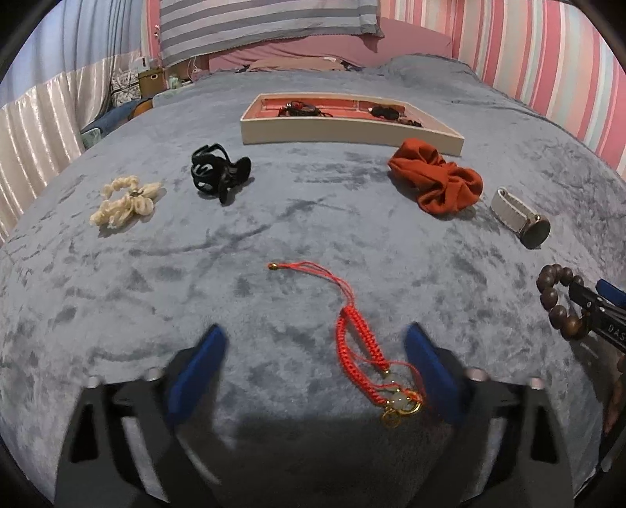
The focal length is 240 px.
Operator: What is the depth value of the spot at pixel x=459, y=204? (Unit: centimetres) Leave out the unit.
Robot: 18.9
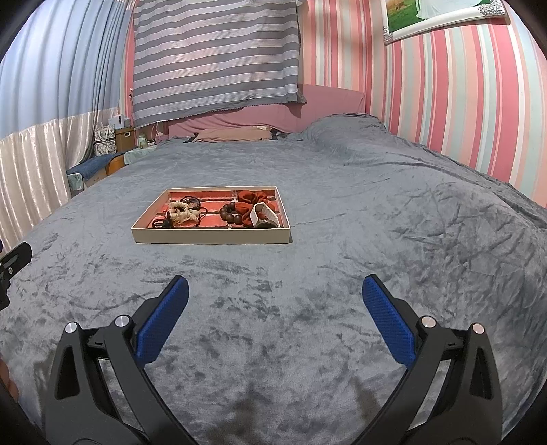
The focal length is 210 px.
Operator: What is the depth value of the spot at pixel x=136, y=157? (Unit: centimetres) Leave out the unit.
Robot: 174.7
